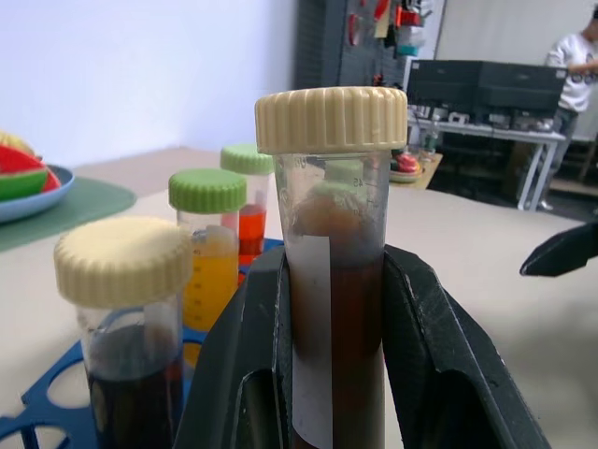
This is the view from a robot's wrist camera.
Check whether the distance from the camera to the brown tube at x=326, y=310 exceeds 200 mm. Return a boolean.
false
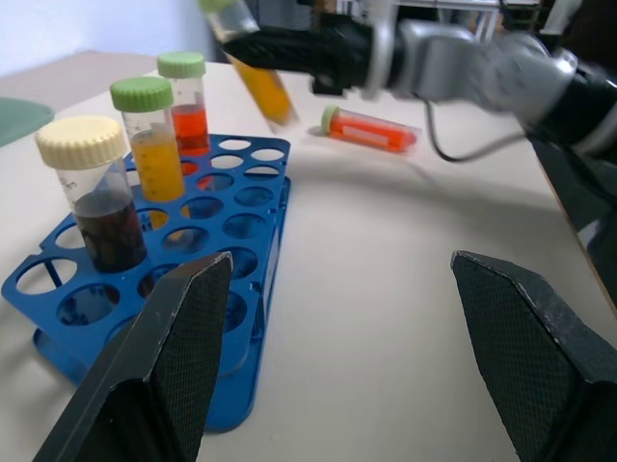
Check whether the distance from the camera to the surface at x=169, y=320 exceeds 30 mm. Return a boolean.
true
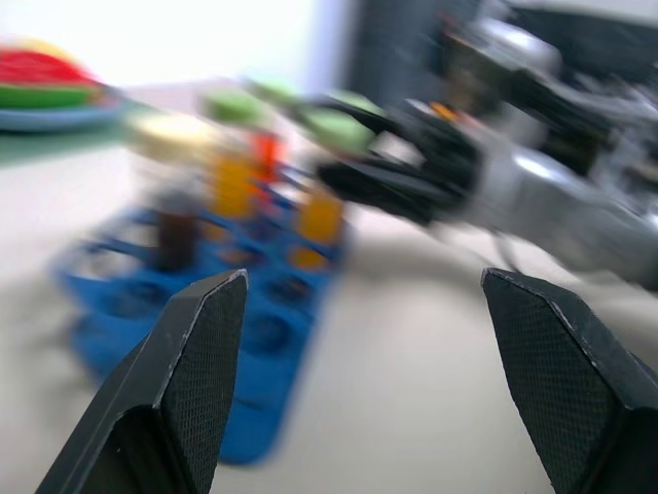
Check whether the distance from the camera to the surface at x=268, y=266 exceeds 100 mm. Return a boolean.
true
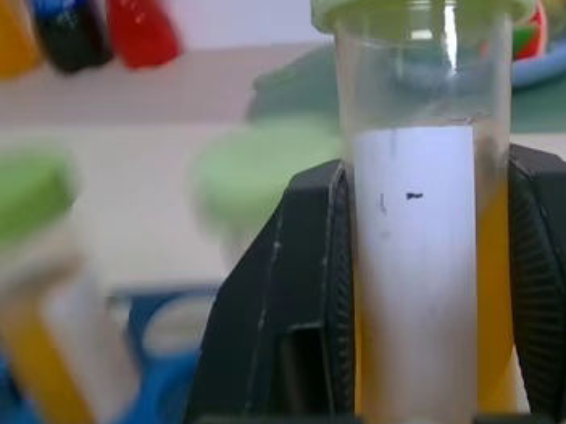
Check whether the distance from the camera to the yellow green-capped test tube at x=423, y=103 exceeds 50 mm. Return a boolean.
true
